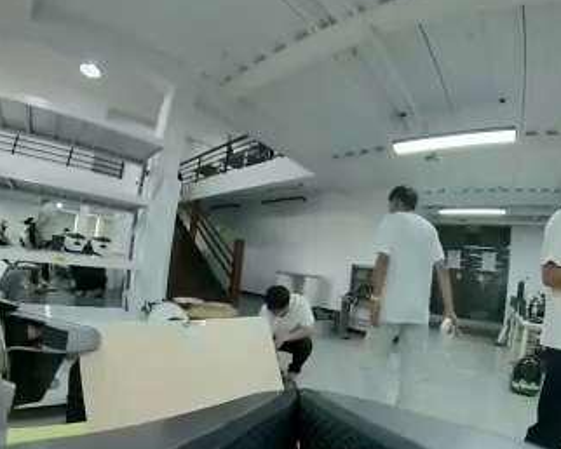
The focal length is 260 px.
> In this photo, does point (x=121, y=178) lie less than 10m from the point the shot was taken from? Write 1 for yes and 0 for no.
1
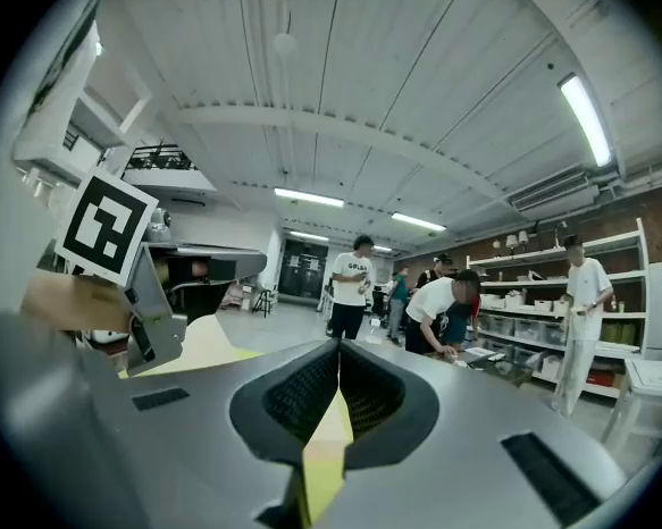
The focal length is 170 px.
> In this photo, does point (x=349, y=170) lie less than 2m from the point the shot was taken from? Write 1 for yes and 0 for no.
0
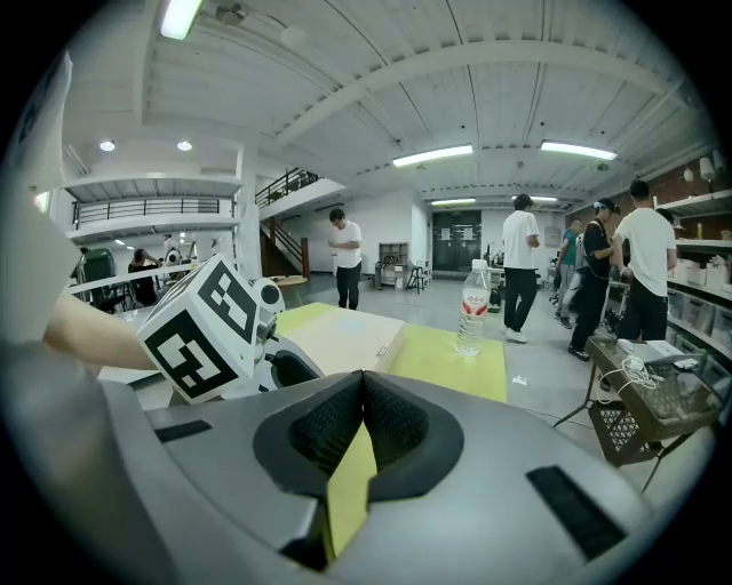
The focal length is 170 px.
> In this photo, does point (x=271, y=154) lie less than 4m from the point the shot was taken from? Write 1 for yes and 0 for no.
1
